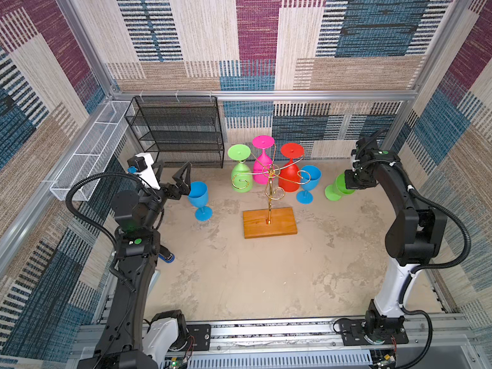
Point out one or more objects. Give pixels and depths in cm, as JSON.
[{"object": "gold wire glass rack", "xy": [272, 194], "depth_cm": 79.4}, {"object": "pink wine glass", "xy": [263, 169], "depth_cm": 76.8}, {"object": "red wine glass", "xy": [289, 176], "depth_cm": 84.0}, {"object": "wooden rack base", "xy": [265, 222], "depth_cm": 98.9}, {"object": "blue stapler", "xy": [165, 254], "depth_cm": 87.5}, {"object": "black mesh shelf", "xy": [171, 129], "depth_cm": 110.5}]
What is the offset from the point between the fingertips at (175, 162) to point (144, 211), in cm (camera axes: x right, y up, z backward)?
-2.4, -12.5, 13.4
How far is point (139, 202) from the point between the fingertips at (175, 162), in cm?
19.5
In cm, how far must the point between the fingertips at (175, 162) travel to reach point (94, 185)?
25.3
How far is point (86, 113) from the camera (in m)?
0.83
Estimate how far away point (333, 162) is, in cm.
124.4
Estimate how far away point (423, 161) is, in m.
0.95
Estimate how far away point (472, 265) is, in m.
0.74
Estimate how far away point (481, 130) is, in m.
0.70
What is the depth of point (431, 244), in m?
0.54
